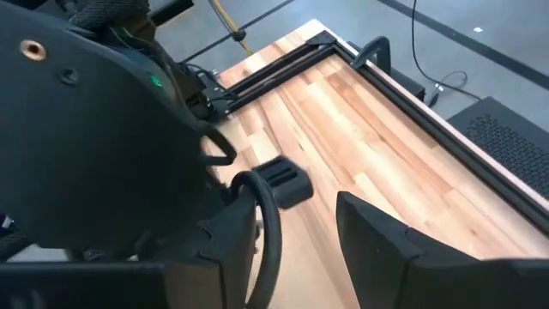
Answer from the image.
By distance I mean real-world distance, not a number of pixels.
- What's the straight distance from the spot at (397, 172) over to the spot at (454, 220)?
- 10.9 centimeters
- What's the straight distance from the spot at (240, 222) over to the spot at (214, 68)?
- 247.8 centimeters
- What's the straight distance from the spot at (348, 113) over to the spot at (252, 236)?
- 52.6 centimeters
- From where this photo was taken, how far away is the spot at (214, 68)?
- 238.2 centimeters
- Please identify which of the spot at (252, 236) and the spot at (397, 172) is nearest the camera.
- the spot at (252, 236)
- Give me the range from the camera to the spot at (240, 222).
- 7.8 centimeters
- what is distance of the spot at (454, 220) to the camera
- 40.6 centimeters
- What margin of depth does the spot at (348, 113) have over the spot at (99, 209)?
- 47.6 centimeters
